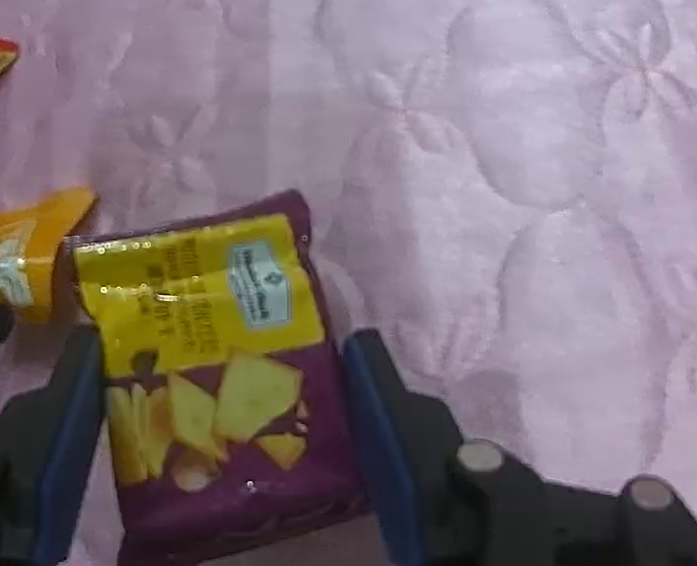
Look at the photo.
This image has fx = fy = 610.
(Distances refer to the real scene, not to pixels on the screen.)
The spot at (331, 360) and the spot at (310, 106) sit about 3 inches from each other.
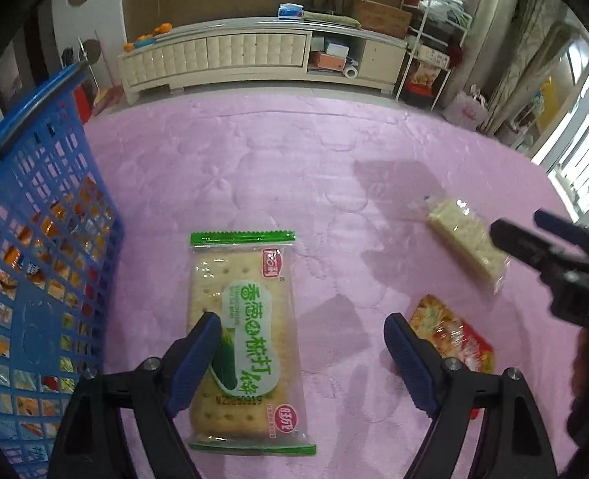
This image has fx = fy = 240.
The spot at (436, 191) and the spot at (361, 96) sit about 51 inches from each other.
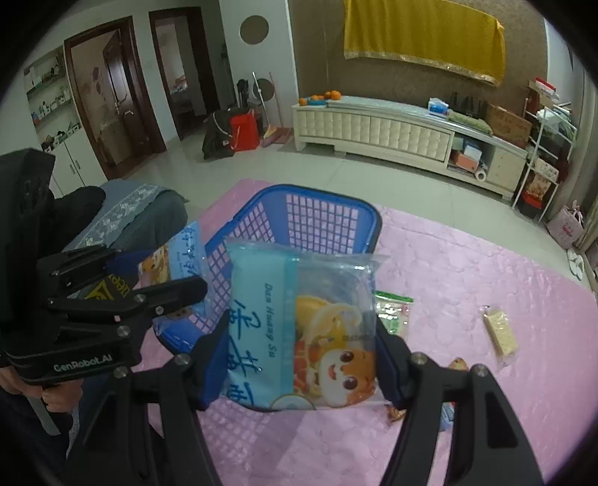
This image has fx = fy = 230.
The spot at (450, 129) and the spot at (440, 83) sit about 18 inches from each other.
